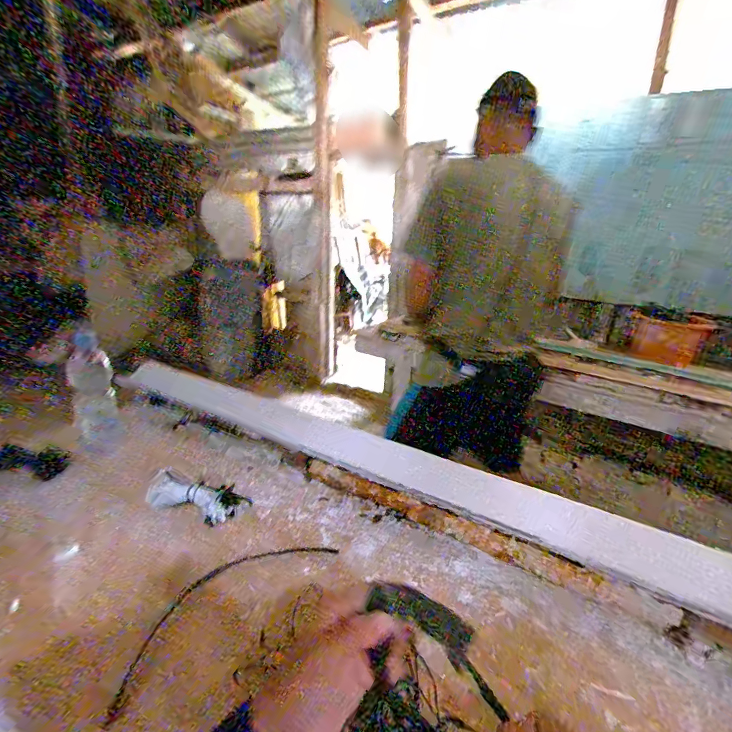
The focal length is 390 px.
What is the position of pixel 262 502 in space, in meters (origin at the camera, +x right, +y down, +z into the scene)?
(-0.170, 0.224, 0.643)

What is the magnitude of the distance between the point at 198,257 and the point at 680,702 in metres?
0.698

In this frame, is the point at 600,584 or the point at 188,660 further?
the point at 600,584

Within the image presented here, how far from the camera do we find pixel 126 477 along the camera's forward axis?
1.791 feet

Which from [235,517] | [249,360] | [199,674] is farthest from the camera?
[249,360]

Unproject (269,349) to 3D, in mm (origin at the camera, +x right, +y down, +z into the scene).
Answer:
(-176, -30, 713)

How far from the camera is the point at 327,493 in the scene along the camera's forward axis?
68.5 cm

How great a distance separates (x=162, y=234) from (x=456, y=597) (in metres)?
0.537

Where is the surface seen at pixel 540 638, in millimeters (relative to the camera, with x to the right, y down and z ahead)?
(208, 324, 468)

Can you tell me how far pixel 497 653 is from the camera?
17.84 inches

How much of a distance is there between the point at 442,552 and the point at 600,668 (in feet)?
0.715

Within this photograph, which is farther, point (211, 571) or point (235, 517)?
point (235, 517)

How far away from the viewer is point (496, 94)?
3.218ft

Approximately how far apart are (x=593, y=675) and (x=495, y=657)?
0.103m

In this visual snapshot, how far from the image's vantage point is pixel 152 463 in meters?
0.580

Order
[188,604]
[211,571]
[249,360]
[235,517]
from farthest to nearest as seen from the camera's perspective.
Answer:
1. [249,360]
2. [235,517]
3. [211,571]
4. [188,604]

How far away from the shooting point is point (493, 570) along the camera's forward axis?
0.559 m

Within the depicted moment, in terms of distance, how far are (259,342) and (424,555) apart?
0.436 m

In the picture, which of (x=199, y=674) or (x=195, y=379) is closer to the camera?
(x=199, y=674)

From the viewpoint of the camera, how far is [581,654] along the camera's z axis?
450 mm

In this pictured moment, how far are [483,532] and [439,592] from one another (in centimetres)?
11.6

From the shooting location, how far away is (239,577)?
19.61 inches

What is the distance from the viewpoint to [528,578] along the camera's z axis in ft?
1.767
